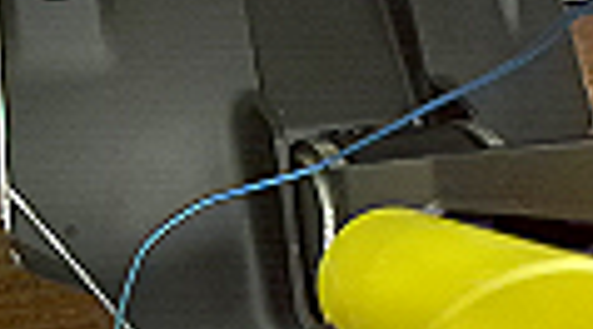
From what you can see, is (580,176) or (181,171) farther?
(181,171)

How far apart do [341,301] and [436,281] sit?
0.044 m

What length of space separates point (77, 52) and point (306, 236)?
0.253 meters

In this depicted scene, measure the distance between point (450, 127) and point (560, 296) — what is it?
0.868 feet

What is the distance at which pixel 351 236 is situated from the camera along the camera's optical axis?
7.53 inches

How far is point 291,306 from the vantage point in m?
0.383

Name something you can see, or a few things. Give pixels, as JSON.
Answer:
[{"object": "yellow bowl", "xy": [490, 291]}]

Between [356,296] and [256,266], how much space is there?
0.791ft

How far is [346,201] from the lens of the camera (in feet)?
1.072

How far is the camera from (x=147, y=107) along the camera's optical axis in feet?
1.282

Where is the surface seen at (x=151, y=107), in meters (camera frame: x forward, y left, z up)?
(0.392, 0.129, 0.051)

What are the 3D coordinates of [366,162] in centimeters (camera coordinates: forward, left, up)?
(36.0, -5.4, 0.2)

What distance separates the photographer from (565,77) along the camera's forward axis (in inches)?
22.62

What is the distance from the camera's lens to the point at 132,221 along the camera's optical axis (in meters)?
0.369

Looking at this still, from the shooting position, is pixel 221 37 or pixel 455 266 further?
pixel 221 37

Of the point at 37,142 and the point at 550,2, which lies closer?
the point at 37,142

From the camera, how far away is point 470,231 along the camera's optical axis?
157 millimetres

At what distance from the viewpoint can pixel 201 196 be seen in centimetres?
38.9
